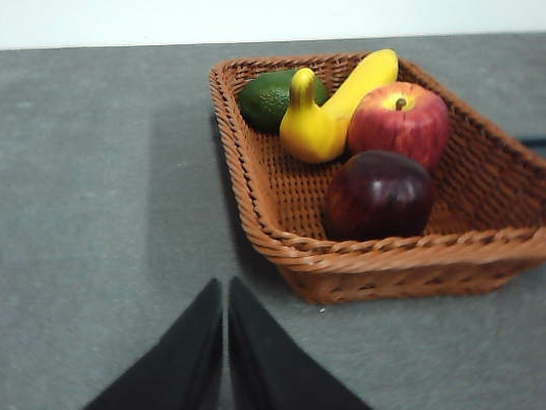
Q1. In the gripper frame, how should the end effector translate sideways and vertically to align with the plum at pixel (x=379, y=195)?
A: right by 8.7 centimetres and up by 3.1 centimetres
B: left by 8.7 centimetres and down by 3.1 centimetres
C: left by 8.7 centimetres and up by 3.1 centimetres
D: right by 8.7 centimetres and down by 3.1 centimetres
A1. D

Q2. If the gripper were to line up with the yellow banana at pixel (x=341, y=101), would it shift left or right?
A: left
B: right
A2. B

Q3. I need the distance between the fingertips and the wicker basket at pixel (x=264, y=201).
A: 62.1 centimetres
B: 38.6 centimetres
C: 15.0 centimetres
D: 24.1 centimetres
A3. C

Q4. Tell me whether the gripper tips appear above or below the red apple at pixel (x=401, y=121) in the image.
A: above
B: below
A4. B

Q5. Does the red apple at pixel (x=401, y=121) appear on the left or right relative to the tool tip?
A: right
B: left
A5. A

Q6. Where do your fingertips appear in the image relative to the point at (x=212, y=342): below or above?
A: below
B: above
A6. B

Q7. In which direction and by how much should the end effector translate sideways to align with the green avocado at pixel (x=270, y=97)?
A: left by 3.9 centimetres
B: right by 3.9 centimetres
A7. B

